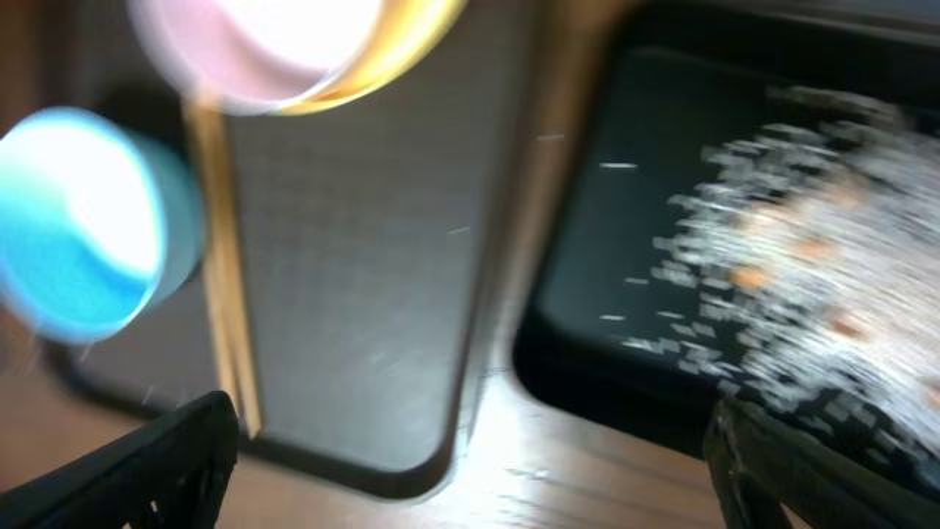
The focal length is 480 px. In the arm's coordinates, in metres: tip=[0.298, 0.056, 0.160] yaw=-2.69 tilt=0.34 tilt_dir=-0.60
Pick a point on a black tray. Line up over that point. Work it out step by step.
Black tray: pixel (699, 56)
Going straight down, the gripper lands at: (521, 286)
Gap right in the image ≈ 0.082 m
Gap up in the image ≈ 0.115 m
Image right, in the arm's axes = (cos(yaw), sin(yaw)) = (cos(-2.69), sin(-2.69)) = (-0.900, -0.436)
Image up, in the arm's axes = (-sin(yaw), cos(yaw)) = (0.436, -0.900)
Move = gap right × image right + gap up × image up = 0.082 × (-0.900, -0.436) + 0.115 × (0.436, -0.900) = (-0.024, -0.139) m
Goal = tip + move = (0.298, 0.056) + (-0.024, -0.139) = (0.274, -0.083) m
Length of the move = √((-0.024)² + (-0.139)²) = 0.141 m
Lined up already (within 0.02 m)? 0.141 ≥ 0.02, so no
